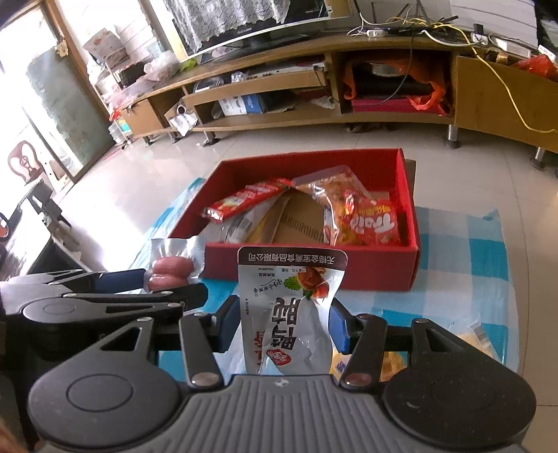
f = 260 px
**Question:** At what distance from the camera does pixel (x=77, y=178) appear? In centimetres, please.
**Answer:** 199.2 cm.

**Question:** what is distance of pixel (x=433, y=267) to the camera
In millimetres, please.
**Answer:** Maybe 258 mm.

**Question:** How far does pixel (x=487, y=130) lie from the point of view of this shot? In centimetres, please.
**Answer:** Roughly 55.2 cm.

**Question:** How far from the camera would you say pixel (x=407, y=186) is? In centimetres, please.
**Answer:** About 26.0 cm.

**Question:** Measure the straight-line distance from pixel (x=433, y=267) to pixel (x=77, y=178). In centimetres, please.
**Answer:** I get 293.0 cm.

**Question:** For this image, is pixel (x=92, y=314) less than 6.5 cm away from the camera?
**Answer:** No

